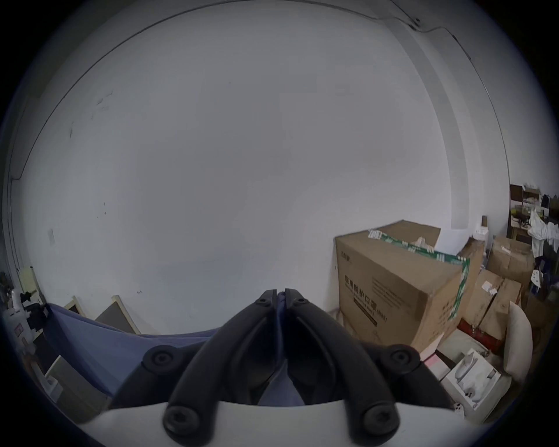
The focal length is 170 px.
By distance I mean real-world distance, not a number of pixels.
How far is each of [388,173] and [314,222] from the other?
1.850 ft

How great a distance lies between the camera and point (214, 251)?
793mm

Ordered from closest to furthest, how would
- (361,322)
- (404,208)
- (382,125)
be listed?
(361,322) < (382,125) < (404,208)

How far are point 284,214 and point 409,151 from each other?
94.8cm

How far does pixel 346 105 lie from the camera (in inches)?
28.50

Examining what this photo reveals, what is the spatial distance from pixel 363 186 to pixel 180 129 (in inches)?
40.40

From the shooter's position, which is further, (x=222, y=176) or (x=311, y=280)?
(x=311, y=280)

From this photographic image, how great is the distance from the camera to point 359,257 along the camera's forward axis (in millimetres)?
652

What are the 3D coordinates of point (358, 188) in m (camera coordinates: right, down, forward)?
(0.431, -0.193, 0.828)

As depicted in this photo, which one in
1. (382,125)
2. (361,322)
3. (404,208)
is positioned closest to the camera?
(361,322)

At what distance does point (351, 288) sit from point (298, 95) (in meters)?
1.042

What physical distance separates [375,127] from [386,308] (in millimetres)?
946

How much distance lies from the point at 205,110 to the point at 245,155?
0.342 meters

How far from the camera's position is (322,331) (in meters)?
0.062

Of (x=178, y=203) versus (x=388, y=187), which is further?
(x=388, y=187)

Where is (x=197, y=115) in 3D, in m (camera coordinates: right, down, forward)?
(-0.420, -0.556, 0.659)

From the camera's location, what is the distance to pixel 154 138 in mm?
643

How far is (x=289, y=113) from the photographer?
714 mm

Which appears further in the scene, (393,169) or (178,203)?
(393,169)

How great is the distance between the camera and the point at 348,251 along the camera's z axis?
0.738 metres

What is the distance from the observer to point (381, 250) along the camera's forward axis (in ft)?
1.979

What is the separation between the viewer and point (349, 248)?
2.390 feet

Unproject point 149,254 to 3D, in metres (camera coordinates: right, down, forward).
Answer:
(-0.740, 0.172, 0.741)
